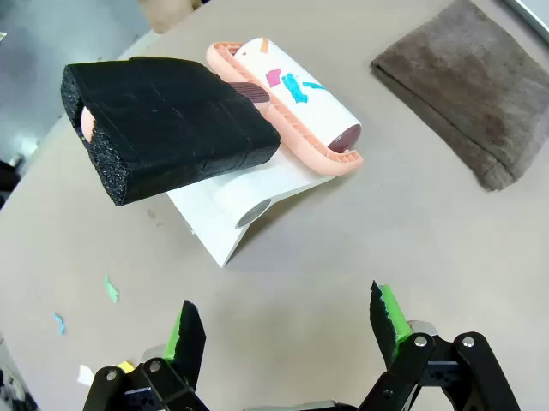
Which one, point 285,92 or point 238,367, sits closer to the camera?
point 285,92

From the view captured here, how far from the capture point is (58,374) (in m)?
0.26

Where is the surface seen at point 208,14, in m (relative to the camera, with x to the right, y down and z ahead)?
(-0.077, -0.223, 0.277)

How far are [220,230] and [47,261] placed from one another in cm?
22.3

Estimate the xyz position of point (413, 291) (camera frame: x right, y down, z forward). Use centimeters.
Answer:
(10.5, 5.6, 22.6)

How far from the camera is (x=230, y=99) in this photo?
0.14m

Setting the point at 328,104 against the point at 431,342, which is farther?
the point at 328,104

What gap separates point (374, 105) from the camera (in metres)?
0.24

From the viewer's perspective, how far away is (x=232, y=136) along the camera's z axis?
0.424 ft

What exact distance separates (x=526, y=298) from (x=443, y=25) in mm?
281

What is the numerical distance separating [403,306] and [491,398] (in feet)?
0.55

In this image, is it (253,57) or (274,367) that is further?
(274,367)

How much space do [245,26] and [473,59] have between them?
0.758 ft

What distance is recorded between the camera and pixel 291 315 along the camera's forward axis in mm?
236

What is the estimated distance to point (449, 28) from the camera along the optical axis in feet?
0.80

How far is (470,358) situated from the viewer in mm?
79

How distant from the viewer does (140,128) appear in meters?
0.10
